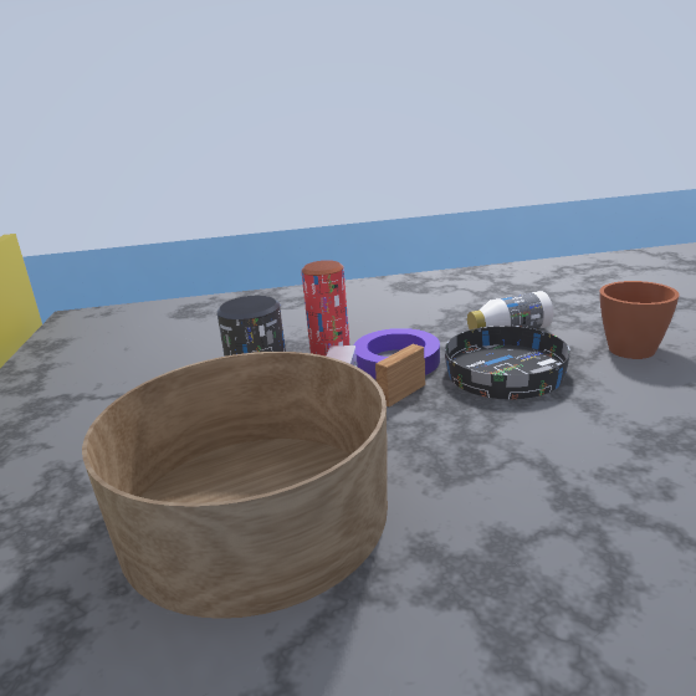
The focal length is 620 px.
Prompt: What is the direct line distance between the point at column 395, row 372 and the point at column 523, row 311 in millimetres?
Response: approximately 244 millimeters

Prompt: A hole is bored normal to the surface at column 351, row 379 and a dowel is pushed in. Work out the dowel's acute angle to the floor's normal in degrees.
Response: approximately 88°

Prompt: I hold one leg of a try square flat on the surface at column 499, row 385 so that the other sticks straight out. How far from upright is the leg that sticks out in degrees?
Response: approximately 83°

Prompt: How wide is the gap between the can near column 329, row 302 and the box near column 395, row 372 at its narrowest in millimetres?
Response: approximately 97 millimeters

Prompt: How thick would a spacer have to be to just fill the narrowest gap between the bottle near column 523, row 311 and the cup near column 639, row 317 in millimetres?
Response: approximately 70 millimeters

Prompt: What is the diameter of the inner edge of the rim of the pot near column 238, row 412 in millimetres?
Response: approximately 235 millimeters

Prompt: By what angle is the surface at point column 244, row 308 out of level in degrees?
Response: approximately 1°

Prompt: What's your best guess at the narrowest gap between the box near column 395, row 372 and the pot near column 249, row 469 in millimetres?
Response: approximately 96 millimeters

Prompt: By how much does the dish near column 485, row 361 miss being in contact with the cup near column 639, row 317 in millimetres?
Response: approximately 62 millimeters

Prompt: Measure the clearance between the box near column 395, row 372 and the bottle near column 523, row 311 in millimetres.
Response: approximately 138 millimeters

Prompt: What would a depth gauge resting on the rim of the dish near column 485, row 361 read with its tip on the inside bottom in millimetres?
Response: approximately 25 millimeters

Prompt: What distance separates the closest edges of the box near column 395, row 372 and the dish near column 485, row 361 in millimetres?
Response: approximately 29 millimeters

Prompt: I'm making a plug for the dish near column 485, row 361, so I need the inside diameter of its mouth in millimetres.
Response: approximately 144 millimeters

